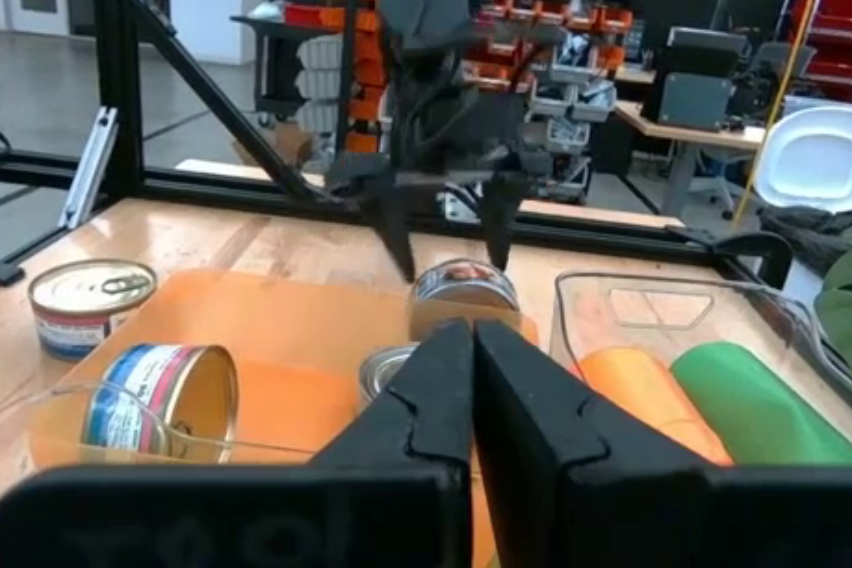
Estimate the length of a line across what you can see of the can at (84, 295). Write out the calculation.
Actual size ≈ 8.0 cm
Endpoints: (39, 336), (125, 260)
Size in the image = √((125 - 39)² + (336 - 260)²) = 115 px
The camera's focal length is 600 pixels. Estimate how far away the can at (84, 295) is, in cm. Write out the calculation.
Depth = focal length · actual size / size in the image = 600 · 8.0 / 115 = 41.7 cm
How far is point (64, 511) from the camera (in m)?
0.04
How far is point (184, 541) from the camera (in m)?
0.04
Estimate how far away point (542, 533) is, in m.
0.07
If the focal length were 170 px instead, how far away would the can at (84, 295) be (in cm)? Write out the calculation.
Depth = focal length · actual size / size in the image = 170 · 8.0 / 115 = 11.8 cm
